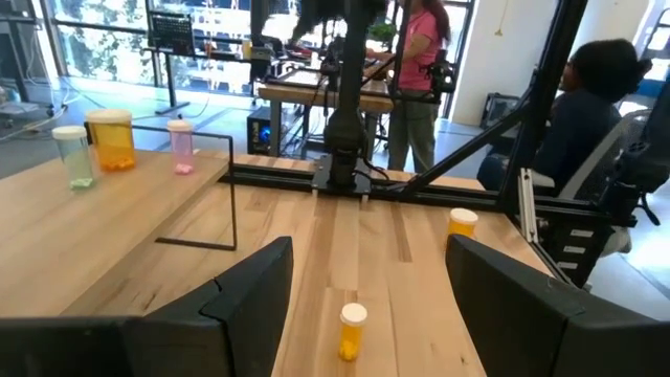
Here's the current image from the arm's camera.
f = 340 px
(1) If this photo were mirrored by mistake, on which side of the carried bottle at (70, 134) would the small pink bottle at (180, 127) appear, right or left?
Solution: Left.
(2) If the carried bottle at (70, 134) got shoved away from the small pink bottle at (180, 127), would it move to the right from the camera's view?
Solution: No.
